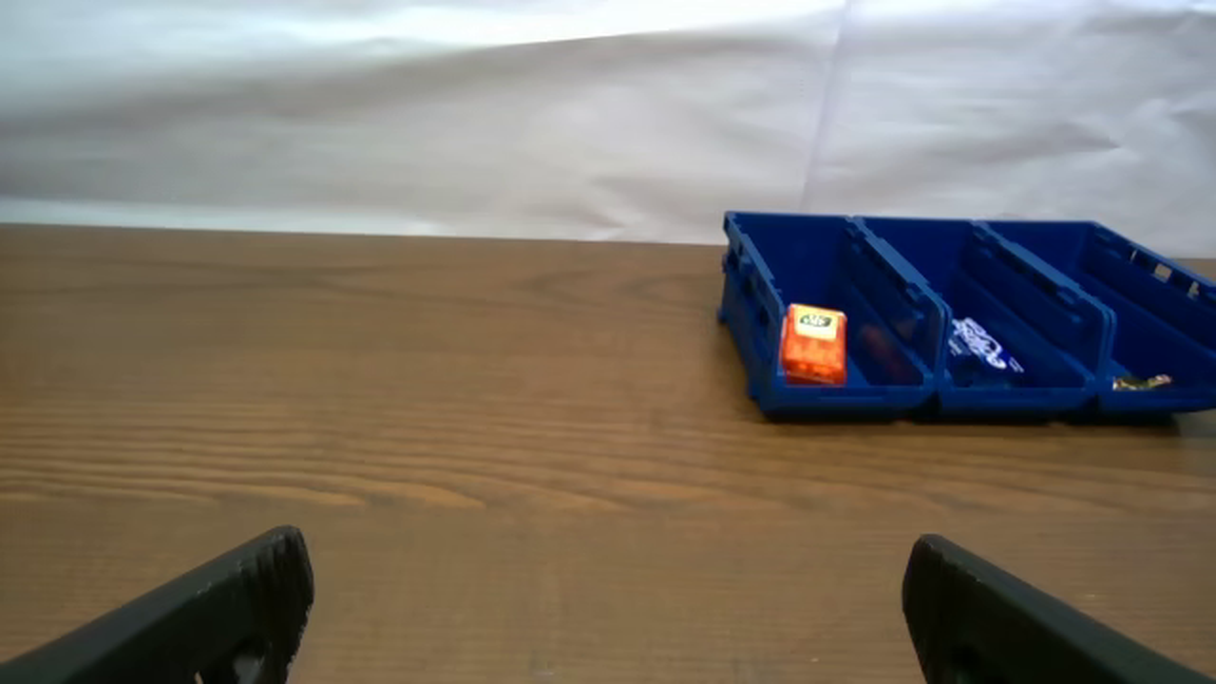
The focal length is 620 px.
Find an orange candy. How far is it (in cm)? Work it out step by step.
Pixel: (812, 329)
Edge pixels: (781, 343), (844, 343)
Span in the image = 844 - 781 = 63 px
Real span ≈ 4.0 cm
Distance = focal length × real span / span in the image = 620 × 4.0 / 63 = 39.4 cm
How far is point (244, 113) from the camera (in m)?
0.56
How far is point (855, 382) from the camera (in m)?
0.42
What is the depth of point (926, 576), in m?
0.09
